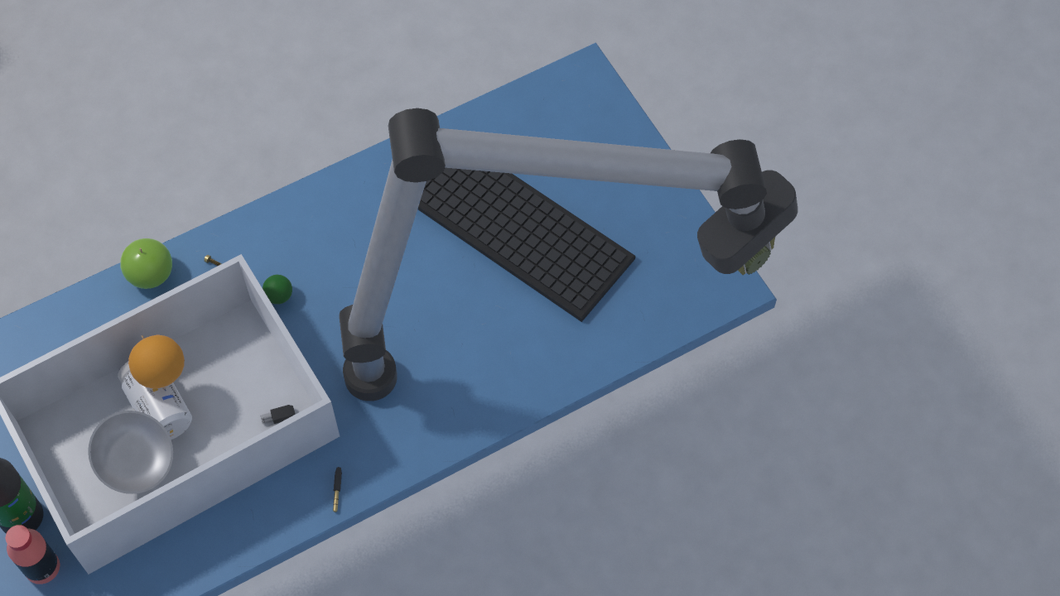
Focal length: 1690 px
whats closer to the camera the keyboard at (527, 236) or the spot at (927, 343) Answer: the keyboard at (527, 236)
Where along the depth axis is the bowl at (130, 452), counting from the camera? Answer: 2.27 m
How far back from the lens is the gear at (758, 260)? Answer: 2.23 m
Report the depth value at the plug at (337, 487). Answer: 2.30 m
Which one is farther, camera-wise: the spot at (735, 168) or the spot at (456, 124)? Answer: the spot at (456, 124)
Which sits closer to the camera, the spot at (235, 273) or the spot at (966, 138), in this frame? Answer: the spot at (235, 273)
What's the camera's distance to the spot at (506, 194)? Answer: 2.50 m
